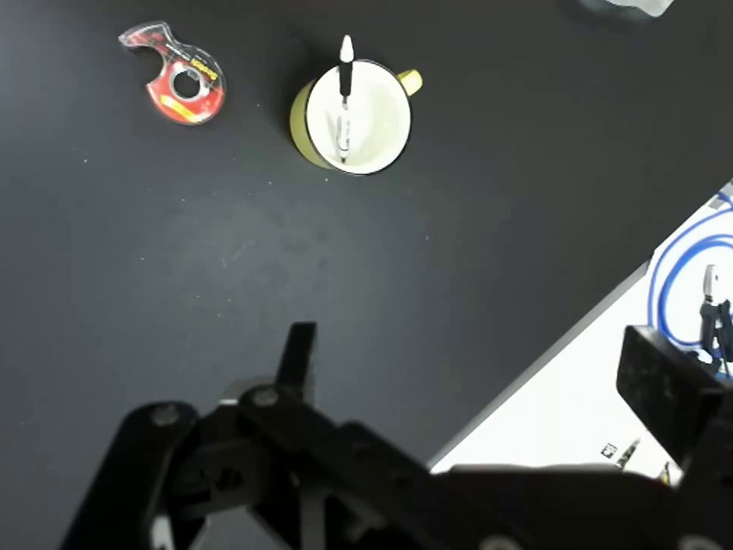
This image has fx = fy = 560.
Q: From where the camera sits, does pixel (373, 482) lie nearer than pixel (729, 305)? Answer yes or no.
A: Yes
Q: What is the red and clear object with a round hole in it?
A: It is a tape dispenser.
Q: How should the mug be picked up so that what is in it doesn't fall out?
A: Keep it upright and lift gently.
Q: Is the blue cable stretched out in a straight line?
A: No, the blue cable is coiled in loops.
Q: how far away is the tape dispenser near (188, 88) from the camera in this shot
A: Looks like 49.5cm.
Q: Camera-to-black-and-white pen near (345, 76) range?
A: That's 45.7cm.
